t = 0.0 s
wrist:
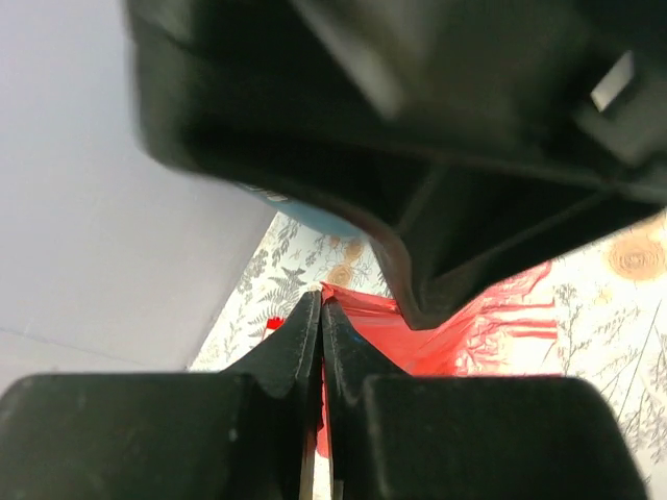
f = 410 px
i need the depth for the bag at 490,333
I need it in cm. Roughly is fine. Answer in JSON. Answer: {"answer_cm": 40}
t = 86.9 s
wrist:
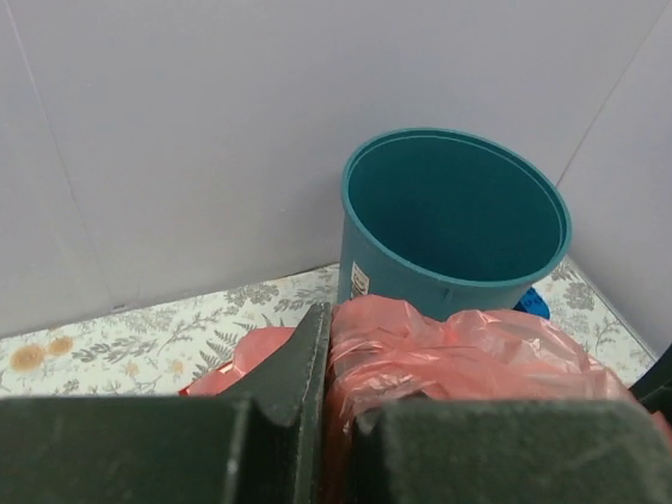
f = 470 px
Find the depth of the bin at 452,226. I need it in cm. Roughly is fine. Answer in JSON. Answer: {"answer_cm": 64}
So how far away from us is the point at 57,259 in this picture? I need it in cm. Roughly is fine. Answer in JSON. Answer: {"answer_cm": 58}
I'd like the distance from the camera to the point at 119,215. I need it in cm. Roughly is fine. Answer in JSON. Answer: {"answer_cm": 57}
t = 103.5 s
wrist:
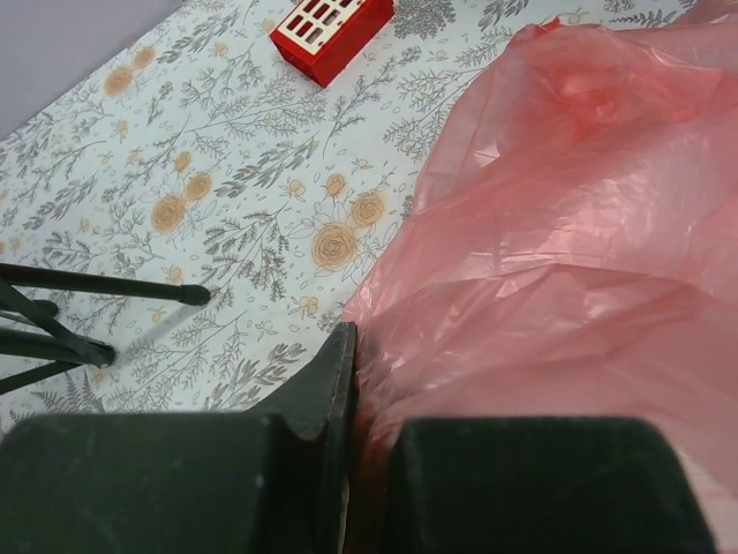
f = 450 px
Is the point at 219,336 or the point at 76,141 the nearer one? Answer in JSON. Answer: {"answer": "point at 219,336"}
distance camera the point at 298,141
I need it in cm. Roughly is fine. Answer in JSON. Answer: {"answer_cm": 41}
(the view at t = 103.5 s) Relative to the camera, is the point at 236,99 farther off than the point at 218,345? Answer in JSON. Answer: {"answer": true}
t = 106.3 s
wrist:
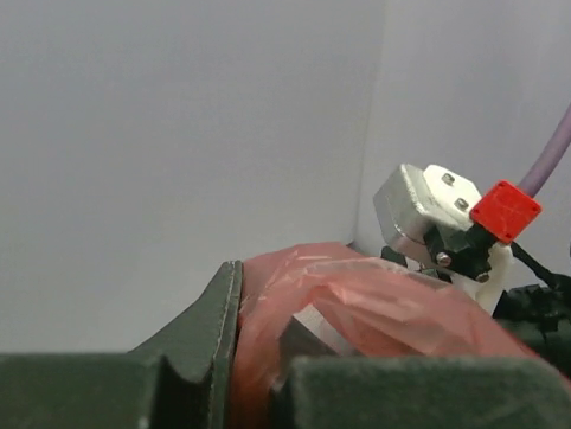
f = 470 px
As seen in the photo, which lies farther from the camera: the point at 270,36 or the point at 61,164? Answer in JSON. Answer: {"answer": "point at 270,36"}
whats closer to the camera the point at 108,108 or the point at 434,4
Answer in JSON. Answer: {"answer": "point at 108,108"}
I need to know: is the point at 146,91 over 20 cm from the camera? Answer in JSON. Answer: {"answer": true}
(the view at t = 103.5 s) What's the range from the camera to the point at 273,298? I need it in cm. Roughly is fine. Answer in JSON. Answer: {"answer_cm": 38}
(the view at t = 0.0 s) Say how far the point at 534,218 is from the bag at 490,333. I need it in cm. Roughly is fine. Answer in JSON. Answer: {"answer_cm": 35}
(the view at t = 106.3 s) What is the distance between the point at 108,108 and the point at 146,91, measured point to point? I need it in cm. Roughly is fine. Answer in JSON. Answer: {"answer_cm": 5}
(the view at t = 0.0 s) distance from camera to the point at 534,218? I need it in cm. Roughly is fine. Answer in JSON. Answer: {"answer_cm": 8}
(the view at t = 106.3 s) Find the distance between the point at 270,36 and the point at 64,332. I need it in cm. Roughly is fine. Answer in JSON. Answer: {"answer_cm": 50}
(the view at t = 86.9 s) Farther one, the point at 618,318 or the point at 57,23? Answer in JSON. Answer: {"answer": "point at 618,318"}
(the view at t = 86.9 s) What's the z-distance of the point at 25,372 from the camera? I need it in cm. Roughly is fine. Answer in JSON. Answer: {"answer_cm": 60}
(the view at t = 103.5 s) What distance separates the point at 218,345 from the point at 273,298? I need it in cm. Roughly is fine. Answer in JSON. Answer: {"answer_cm": 6}
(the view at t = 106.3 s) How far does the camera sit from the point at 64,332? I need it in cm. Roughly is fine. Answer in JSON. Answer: {"answer_cm": 63}
